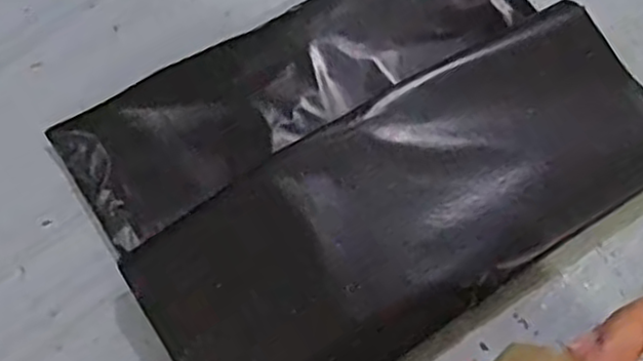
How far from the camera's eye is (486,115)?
37.3 centimetres

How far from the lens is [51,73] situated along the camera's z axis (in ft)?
1.374

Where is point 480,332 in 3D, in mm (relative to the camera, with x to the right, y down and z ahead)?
(77, 74, 347)

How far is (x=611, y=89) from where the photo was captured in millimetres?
381

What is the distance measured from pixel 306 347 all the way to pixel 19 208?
16.7 centimetres

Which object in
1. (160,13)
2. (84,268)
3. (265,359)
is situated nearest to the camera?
(265,359)

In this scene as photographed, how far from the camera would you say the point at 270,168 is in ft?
1.191

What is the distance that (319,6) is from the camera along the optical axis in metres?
0.410

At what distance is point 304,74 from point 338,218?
0.271 ft

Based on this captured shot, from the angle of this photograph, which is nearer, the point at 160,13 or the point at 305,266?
the point at 305,266

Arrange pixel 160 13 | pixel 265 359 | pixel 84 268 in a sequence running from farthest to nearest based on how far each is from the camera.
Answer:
pixel 160 13 → pixel 84 268 → pixel 265 359

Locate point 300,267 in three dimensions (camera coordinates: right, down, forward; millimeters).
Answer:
(-9, 42, 349)

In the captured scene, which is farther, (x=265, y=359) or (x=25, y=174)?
(x=25, y=174)

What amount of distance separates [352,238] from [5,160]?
7.52 inches

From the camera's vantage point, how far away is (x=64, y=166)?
0.391 metres

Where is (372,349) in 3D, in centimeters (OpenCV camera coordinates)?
(2.5, 8.0, 34.2)

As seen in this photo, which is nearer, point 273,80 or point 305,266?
point 305,266

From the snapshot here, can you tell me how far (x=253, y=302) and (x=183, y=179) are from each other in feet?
0.237

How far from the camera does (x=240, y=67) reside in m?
0.394

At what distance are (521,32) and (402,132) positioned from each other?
9.5 cm

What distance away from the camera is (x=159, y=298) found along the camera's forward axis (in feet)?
1.111

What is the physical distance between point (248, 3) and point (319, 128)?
111mm

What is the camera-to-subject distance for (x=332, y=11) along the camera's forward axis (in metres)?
0.408
